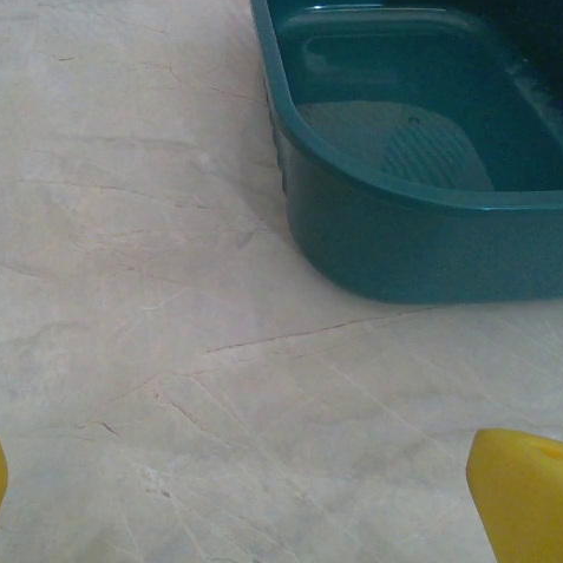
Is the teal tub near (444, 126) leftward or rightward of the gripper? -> right
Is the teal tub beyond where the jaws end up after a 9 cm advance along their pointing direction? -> yes
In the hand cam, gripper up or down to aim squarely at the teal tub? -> up
